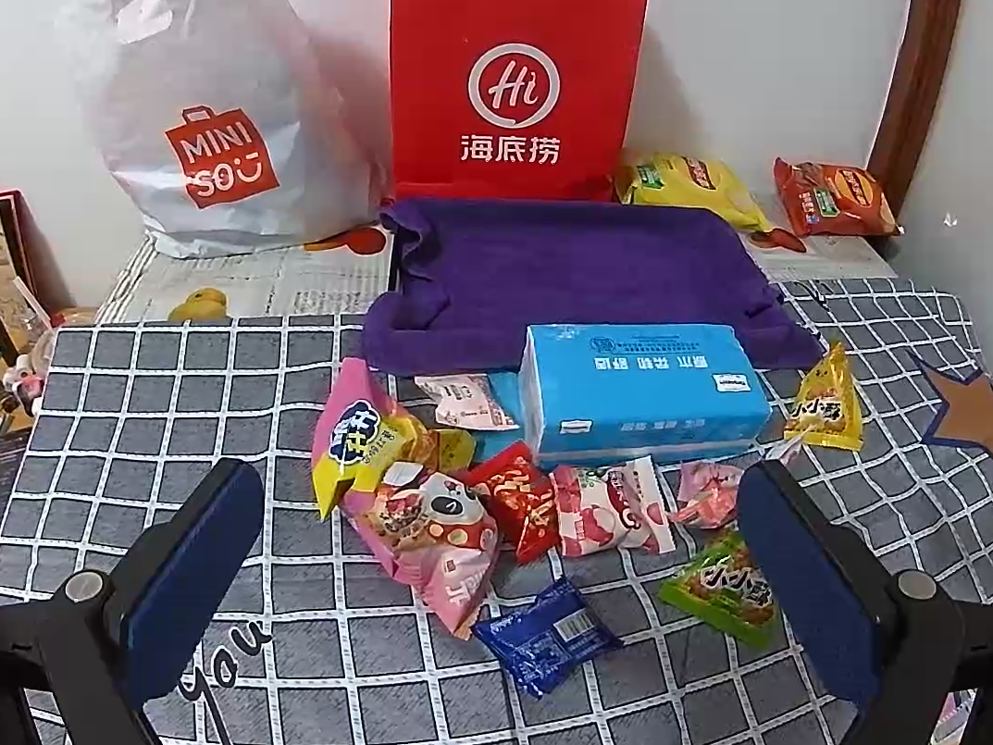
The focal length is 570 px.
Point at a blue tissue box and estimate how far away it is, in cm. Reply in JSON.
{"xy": [638, 391], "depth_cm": 34.1}
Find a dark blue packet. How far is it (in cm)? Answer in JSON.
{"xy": [547, 636], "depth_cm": 24.9}
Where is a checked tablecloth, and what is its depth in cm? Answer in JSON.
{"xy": [365, 705], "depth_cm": 22.9}
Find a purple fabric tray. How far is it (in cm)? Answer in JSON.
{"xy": [568, 270], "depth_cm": 53.1}
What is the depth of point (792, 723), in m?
0.22
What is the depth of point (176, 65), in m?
0.38
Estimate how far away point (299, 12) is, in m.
0.53
